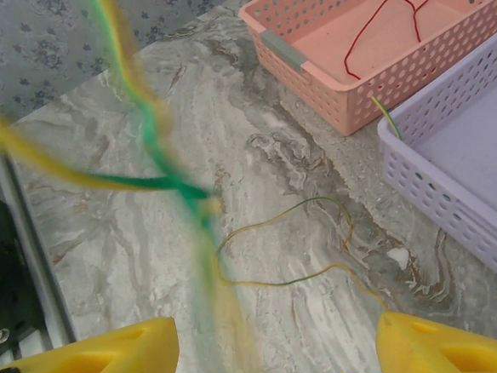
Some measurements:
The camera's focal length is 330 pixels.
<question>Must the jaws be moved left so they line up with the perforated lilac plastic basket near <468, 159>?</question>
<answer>No</answer>
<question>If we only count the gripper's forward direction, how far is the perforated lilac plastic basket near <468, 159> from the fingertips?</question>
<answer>Roughly 10.5in</answer>
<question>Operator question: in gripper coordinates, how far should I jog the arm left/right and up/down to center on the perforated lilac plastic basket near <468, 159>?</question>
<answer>Right by 8.1in; down by 1.3in</answer>
